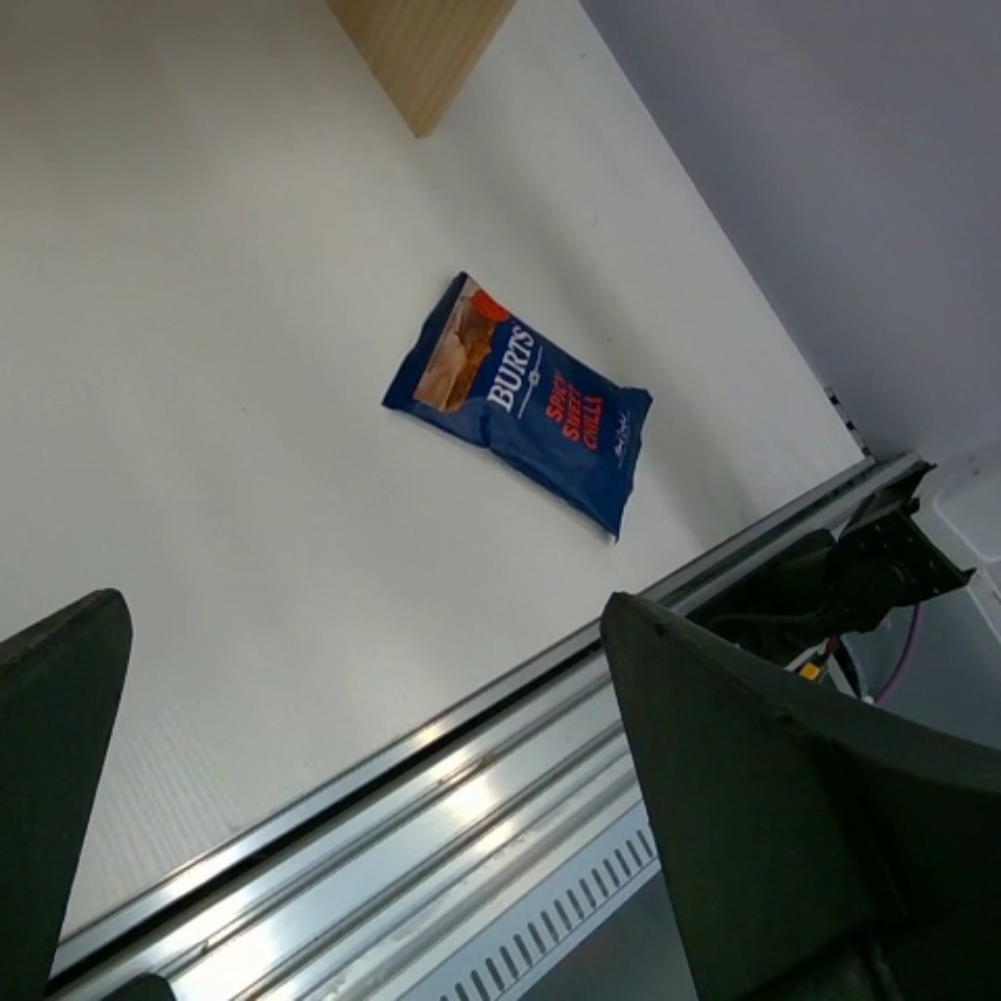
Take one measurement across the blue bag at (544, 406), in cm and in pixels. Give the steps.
True size ~ 18.3 cm
Edge pixels: (419, 336), (637, 459)
Apparent size = sqrt((637 - 419)**2 + (459 - 336)**2) = 250 px
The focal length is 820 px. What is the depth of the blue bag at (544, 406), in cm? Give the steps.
Depth = focal length * true size / apparent size = 820 * 18.3 / 250 = 60.0 cm
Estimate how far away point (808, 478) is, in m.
0.723
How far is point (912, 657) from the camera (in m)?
0.697
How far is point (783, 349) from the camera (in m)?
0.780
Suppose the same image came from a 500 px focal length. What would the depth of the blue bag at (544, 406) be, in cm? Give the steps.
Depth = focal length * true size / apparent size = 500 * 18.3 / 250 = 36.6 cm
